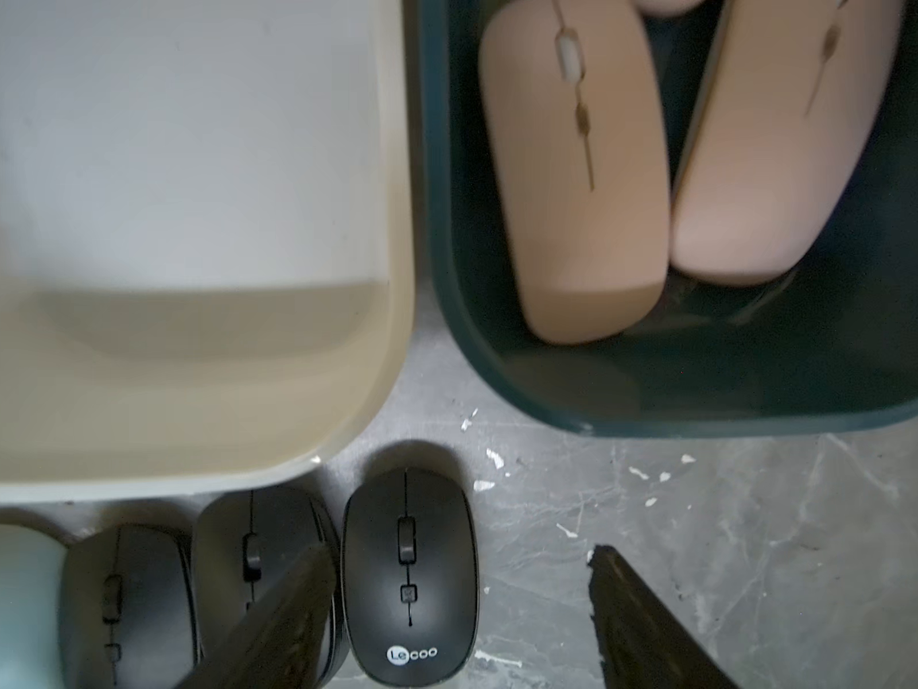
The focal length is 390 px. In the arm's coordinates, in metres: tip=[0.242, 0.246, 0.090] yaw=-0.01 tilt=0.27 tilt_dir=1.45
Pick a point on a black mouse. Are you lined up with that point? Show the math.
Black mouse: at (125, 601)
Spot straight below the gripper: (443, 427)
Gap right in the image: about -0.127 m
Gap up in the image: about -0.056 m
Image right, in the arm's axes = (cos(yaw), sin(yaw)) = (cos(-0.01), sin(-0.01)) = (1.000, -0.010)
Image up, in the arm's axes = (-sin(yaw), cos(yaw)) = (0.010, 1.000)
Move = gap right * image right + gap up * image up = -0.127 * (1.000, -0.010) + (-0.056) * (0.010, 1.000) = (-0.128, -0.055) m
New position = tip + move = (0.242, 0.246) + (-0.128, -0.055) = (0.114, 0.191) m
Distance to move = sqrt((-0.128)^2 + (-0.055)^2) = 0.139 m
Lined up (within 0.02 m)? 0.139 >= 0.02, so no
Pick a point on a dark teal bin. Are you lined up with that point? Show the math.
Dark teal bin: at (844, 348)
Spot straight below the gripper: (443, 427)
Gap right in the image: about 0.144 m
Gap up in the image: about 0.041 m
Image right, in the arm's axes = (cos(yaw), sin(yaw)) = (cos(-0.01), sin(-0.01)) = (1.000, -0.010)
Image up, in the arm's axes = (-sin(yaw), cos(yaw)) = (0.010, 1.000)
Move = gap right * image right + gap up * image up = 0.144 * (1.000, -0.010) + 0.041 * (0.010, 1.000) = (0.144, 0.040) m
New position = tip + move = (0.242, 0.246) + (0.144, 0.040) = (0.386, 0.286) m
Distance to move = sqrt(0.144^2 + 0.040^2) = 0.149 m
Lined up (within 0.02 m)? 0.149 >= 0.02, so no
